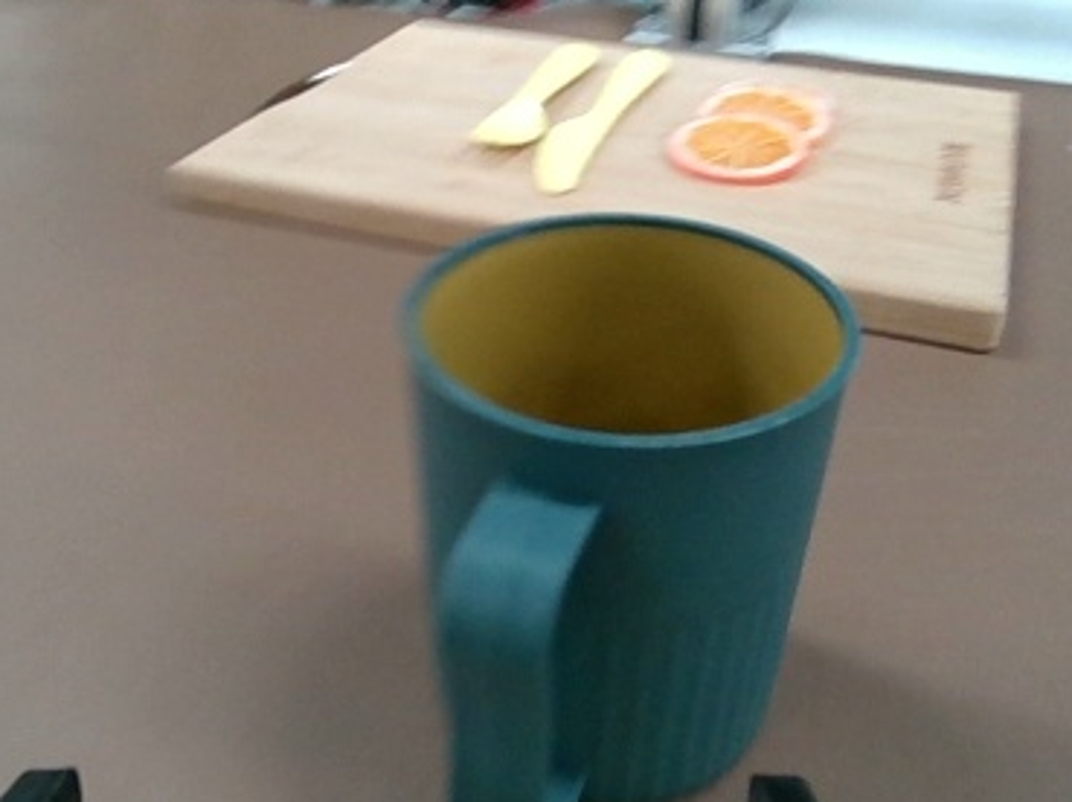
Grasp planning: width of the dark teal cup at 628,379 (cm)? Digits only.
7.1
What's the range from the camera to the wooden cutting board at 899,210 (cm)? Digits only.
43.7
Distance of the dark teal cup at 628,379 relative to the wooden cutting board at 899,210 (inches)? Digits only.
9.4
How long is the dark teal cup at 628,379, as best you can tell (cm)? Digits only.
11.9
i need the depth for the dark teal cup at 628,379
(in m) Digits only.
0.250
